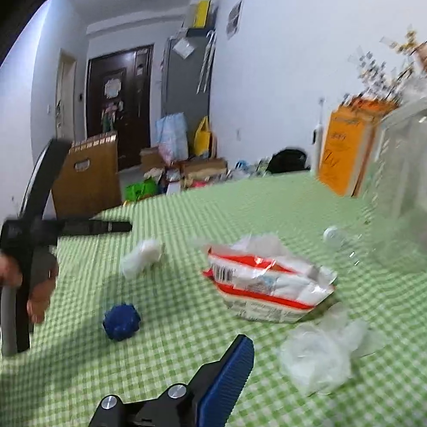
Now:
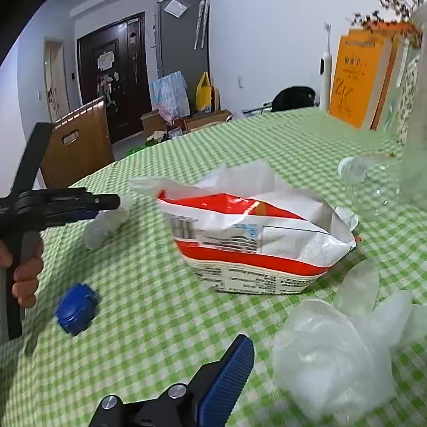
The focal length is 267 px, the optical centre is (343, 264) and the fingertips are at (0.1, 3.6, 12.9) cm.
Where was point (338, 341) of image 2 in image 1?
[320, 345]
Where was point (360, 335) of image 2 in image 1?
[333, 343]
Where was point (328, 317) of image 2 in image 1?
[313, 333]
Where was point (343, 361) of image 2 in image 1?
[323, 357]
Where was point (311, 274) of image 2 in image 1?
[304, 309]
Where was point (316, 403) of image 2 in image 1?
[305, 382]
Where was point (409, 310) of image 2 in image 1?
[365, 332]
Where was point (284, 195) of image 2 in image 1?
[289, 259]
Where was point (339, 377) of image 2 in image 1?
[319, 365]
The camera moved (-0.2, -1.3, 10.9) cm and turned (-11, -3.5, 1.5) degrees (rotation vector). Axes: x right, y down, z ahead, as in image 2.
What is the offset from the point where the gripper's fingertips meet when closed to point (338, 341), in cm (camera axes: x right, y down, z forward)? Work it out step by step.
Match in image 1: (320, 345)
Lens distortion: small
Corrected for the turn = (320, 345) rotated by (11, 3.5, -1.5) degrees = (338, 292)
Shift in y = 292 - 341 = -49 px
Pixels from centre = 292 - 264 = 28 px
Depth = (focal length × move down - pixels from centre × move ahead) / shift = (267 × (-1.3) - 28 × 10.9) / (-49) = (-347.1 - 305.2) / (-49) = -652.3 / (-49) = 13.3 cm
Right of the camera ≈ -0.2 cm
Down from the camera ≈ 4.0 cm
Offset = (right, down, depth) - fingertips = (-0.2, 4.0, 13.3) - (0.1, 3.6, 12.9) = (-0.3, 0.4, 0.4) cm
Is that point where the fingertips would close? yes
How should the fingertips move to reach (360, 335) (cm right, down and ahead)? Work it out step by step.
Match in image 1: (333, 343)
Lens distortion: small
Corrected for the turn = (333, 343) rotated by (11, 3.5, -1.5) degrees = (351, 290)
Shift in y = 290 - 335 = -45 px
Pixels from centre = 290 - 264 = 26 px
Depth = (focal length × move down - pixels from centre × move ahead) / shift = (267 × (-1.3) - 26 × 10.9) / (-45) = (-347.1 - 283.4) / (-45) = -630.5 / (-45) = 14.0 cm
Right of the camera = (x - centre x) × depth / focal length = (360 - 343) × 14.0 / 267 = 0.9 cm
Down from the camera = (y - centre y) × depth / focal length = (335 - 264) × 14.0 / 267 = 3.7 cm
Offset = (right, down, depth) - fingertips = (0.9, 3.7, 14.0) - (0.1, 3.6, 12.9) = (0.8, 0.1, 1.1) cm
Is that point where the fingertips would close? maybe
